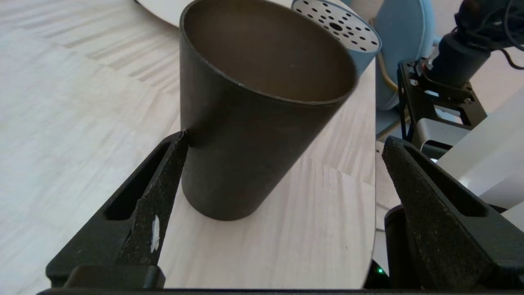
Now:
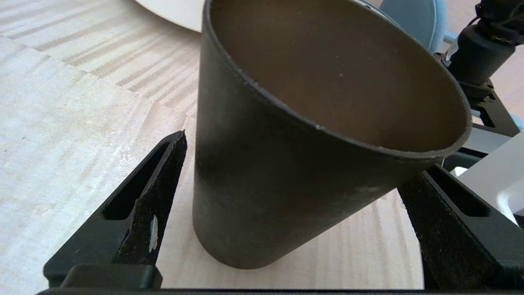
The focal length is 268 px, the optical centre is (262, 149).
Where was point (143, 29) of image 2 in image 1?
[151, 32]
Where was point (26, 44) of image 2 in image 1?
[57, 42]
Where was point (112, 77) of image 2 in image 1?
[125, 69]
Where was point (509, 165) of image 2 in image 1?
[467, 152]
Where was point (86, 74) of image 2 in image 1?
[104, 67]
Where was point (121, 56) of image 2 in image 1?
[133, 53]
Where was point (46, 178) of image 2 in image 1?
[74, 143]
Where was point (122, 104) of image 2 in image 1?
[133, 91]
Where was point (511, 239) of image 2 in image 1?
on the gripper
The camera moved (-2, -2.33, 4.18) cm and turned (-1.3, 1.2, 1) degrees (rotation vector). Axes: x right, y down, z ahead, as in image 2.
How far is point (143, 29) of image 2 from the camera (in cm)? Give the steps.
Match in image 1: (151, 32)
Lens distortion: small
With the camera's turn undone = (151, 32) rotated by (1.3, -1.2, -1) degrees = (141, 26)
Disparity in y = 26 − 29 = -3 px, too small to triangulate
Depth ≈ 26.9 cm
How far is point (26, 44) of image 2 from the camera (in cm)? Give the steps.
Match in image 1: (57, 42)
Lens distortion: small
With the camera's turn undone = (57, 42) rotated by (1.3, -1.2, -1) degrees = (44, 37)
Disparity in x = 44 − 26 = 18 px
Pixels from centre = 44 − 262 = -218 px
Depth = (focal length × move right − pixels from centre × move ahead) ÷ disparity = (268 × (-2) − (-218) × 4.18) ÷ 18 = (-536 − (-911.24)) ÷ 18 = 375.24 ÷ 18 = 20.8 cm
